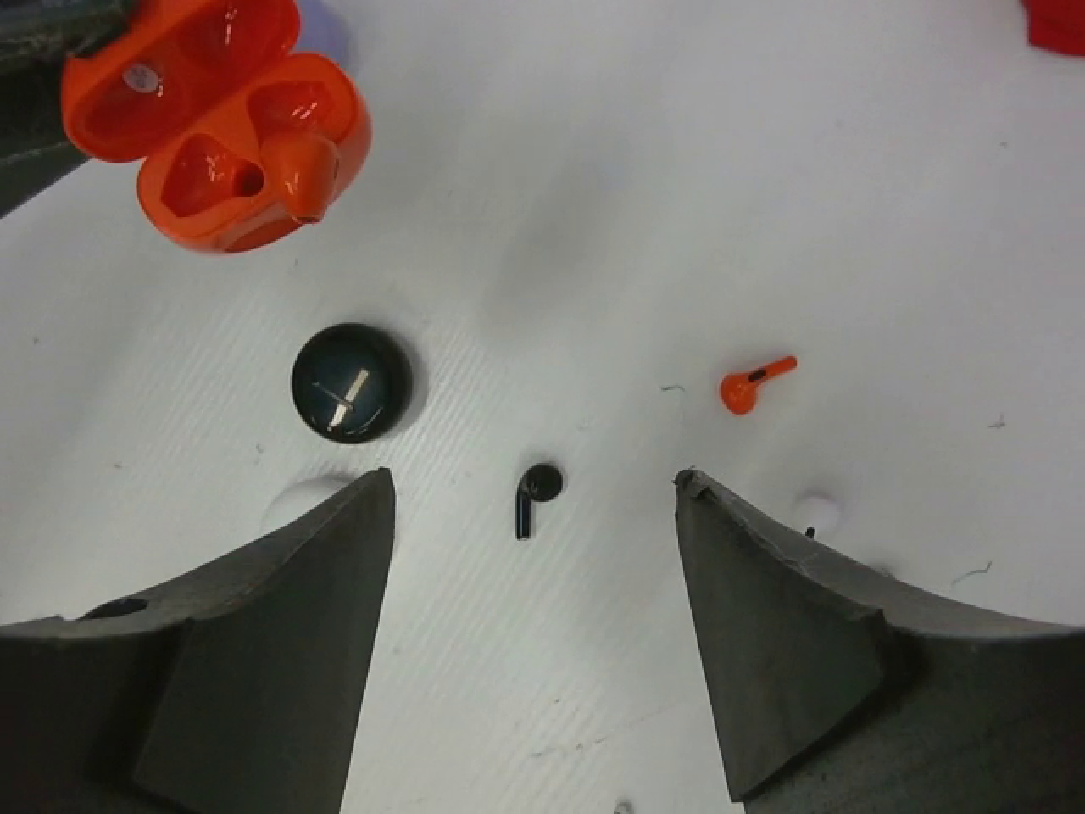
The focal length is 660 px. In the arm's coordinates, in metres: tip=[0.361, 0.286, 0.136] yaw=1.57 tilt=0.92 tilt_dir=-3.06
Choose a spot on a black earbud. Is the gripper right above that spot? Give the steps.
Black earbud: pixel (545, 482)
Where the gripper would land: (566, 459)
Error right in the picture ≈ -0.008 m
Error up in the picture ≈ -0.009 m
Picture right, in the arm's axes = (cos(yaw), sin(yaw)) = (cos(1.57), sin(1.57)) = (0.001, 1.000)
Picture up, in the arm's axes = (-sin(yaw), cos(yaw)) = (-1.000, 0.001)
Move = error right · picture right + error up · picture up = -0.008 · (0.001, 1.000) + (-0.009) · (-1.000, 0.001) = (0.009, -0.008) m
Target = tip + move = (0.361, 0.286) + (0.009, -0.008) = (0.370, 0.278) m
Length of the move = √(0.009² + (-0.008)²) = 0.012 m
Lined up (within 0.02 m)? 0.012 < 0.02, so yes
